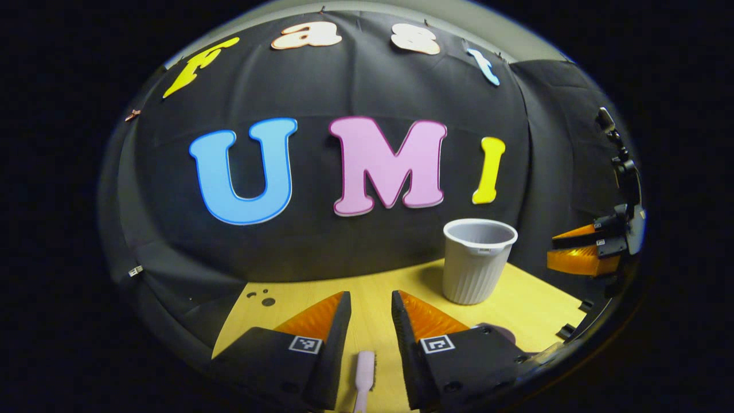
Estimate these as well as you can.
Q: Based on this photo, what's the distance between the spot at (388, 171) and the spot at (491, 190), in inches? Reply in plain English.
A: They're about 18.1 inches apart.
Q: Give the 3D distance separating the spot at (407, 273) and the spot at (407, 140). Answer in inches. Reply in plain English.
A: Straight line: 20.5 inches.
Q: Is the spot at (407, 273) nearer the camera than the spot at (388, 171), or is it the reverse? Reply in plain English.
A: Should be the spot at (388, 171).
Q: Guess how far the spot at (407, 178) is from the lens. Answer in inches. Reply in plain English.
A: Depth: 20.1 inches.
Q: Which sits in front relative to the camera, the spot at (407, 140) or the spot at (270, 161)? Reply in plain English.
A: Should be the spot at (270, 161).
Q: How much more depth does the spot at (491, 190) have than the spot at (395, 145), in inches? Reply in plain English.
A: It's 5.7 inches deeper.
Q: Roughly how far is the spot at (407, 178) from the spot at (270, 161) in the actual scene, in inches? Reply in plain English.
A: Best guess: 14.9 inches.
